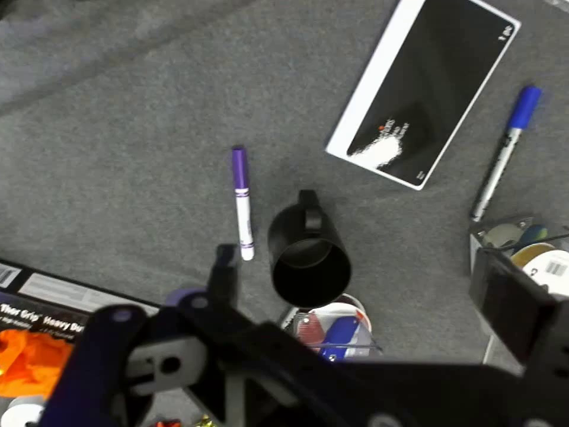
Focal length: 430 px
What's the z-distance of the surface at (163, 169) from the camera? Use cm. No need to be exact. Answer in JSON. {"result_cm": 50}
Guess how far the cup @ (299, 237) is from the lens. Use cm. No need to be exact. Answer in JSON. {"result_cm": 44}
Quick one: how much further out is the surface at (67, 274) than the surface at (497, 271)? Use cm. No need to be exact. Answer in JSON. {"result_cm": 40}
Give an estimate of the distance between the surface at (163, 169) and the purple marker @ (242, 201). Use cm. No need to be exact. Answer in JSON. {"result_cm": 10}
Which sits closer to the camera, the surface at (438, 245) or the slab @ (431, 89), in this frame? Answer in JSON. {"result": "slab @ (431, 89)"}
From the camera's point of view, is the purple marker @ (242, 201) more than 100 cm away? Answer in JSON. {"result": false}
